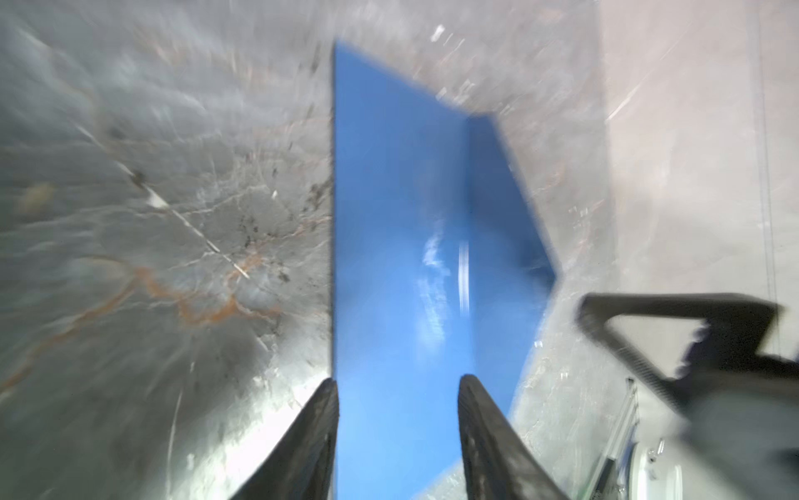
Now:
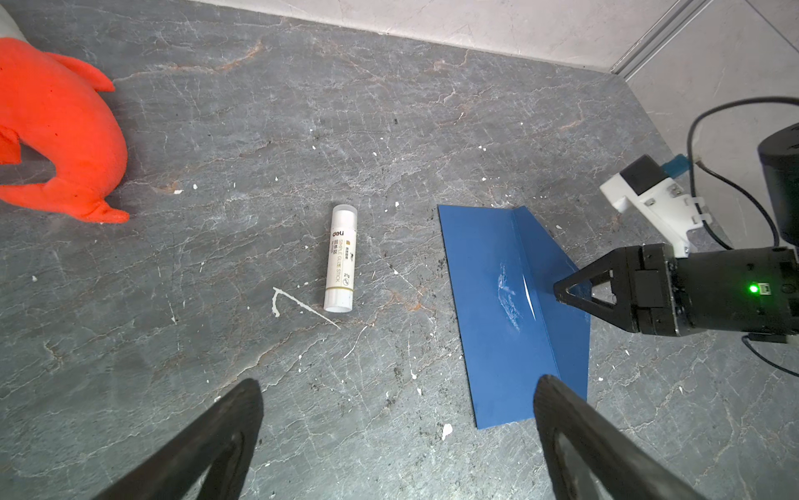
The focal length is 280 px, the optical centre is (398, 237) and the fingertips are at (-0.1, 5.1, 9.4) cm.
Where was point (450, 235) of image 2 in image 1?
[350, 125]
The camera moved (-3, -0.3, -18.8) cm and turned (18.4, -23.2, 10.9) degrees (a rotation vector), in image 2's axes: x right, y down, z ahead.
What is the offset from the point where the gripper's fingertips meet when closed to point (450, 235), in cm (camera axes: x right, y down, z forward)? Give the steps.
In image 1: (350, 125)
Lens distortion: small, but non-square pixels can throw off triangulation
Depth ≈ 33.1 cm
Right of the camera = (x − centre x) × depth ÷ focal length = (450 − 398) × 33.1 ÷ 280 = 6.1 cm
Down from the camera = (y − centre y) × depth ÷ focal length = (235 − 237) × 33.1 ÷ 280 = -0.2 cm
Offset = (right, down, depth) − fingertips = (6.1, -0.2, 33.1) − (-0.1, 5.1, 9.4) = (6.2, -5.3, 23.7) cm
Would closing now pinch that exact spot? no
